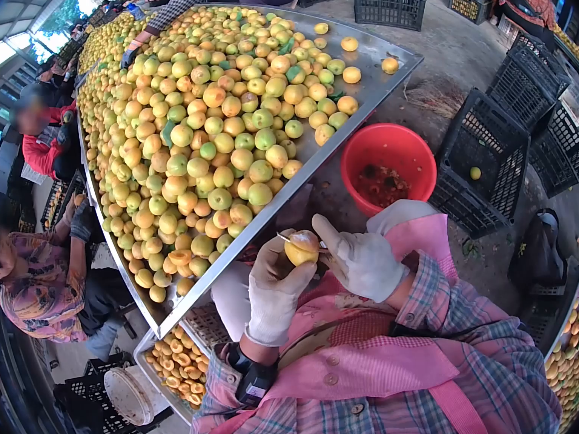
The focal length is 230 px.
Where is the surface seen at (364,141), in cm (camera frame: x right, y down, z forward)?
(24.4, -24.3, 69.4)

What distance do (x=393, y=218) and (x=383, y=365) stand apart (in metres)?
0.32

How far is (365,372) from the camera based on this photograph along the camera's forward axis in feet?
0.67

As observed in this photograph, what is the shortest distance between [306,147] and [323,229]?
1.026 feet

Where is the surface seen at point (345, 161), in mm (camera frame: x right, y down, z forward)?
(167, -164, 658)

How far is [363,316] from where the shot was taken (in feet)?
1.15

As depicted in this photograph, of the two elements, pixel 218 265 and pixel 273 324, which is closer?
pixel 273 324

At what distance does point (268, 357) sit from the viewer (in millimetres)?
272

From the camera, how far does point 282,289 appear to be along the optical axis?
267 millimetres

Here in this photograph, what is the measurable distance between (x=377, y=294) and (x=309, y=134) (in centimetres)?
40.1

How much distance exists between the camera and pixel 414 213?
39.0 centimetres

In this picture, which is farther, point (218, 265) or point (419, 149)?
point (419, 149)

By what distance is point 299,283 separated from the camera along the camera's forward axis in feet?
0.87

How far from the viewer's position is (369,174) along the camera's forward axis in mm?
880

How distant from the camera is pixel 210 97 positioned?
1.440 ft

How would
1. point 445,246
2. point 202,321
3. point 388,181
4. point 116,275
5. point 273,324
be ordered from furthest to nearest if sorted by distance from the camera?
point 388,181 → point 202,321 → point 116,275 → point 445,246 → point 273,324

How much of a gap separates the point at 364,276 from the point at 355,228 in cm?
59.2

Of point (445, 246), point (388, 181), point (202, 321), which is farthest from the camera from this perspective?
point (388, 181)

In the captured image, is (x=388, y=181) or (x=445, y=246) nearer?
(x=445, y=246)

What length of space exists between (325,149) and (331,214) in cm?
43.5

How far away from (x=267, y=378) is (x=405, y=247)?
1.045 ft

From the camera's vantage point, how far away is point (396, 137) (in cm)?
66.9

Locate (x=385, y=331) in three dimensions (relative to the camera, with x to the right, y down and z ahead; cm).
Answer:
(14.8, 17.6, 30.3)
